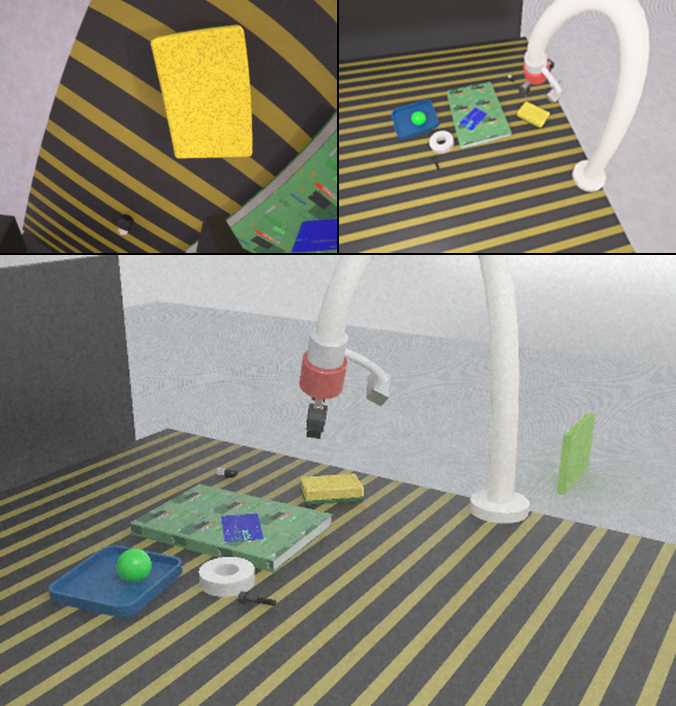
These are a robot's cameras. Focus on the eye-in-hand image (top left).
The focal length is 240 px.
* **viewer distance to the card seen at 331,234:** 196 millimetres
* **z offset the plug seen at 125,223 from the book seen at 321,193:** 87 millimetres
* **point 166,241 depth from viewpoint:** 285 millimetres
* **depth of point 132,117:** 210 millimetres
